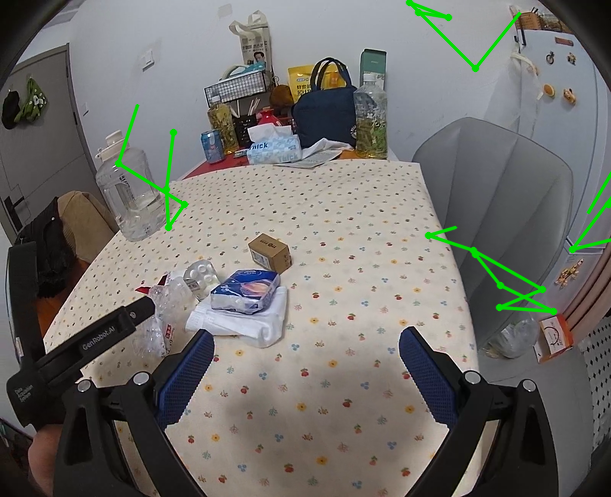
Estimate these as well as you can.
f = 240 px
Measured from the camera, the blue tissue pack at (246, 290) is 0.217m away.
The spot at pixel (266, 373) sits 0.193m from the camera.
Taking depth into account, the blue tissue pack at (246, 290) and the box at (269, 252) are 0.063m apart.
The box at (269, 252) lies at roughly 0.265m from the camera.
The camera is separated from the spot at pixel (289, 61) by 0.698m.
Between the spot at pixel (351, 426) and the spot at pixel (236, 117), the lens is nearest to the spot at pixel (351, 426).
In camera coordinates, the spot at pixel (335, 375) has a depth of 0.186m.
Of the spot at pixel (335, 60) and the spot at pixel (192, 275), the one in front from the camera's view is the spot at pixel (192, 275).
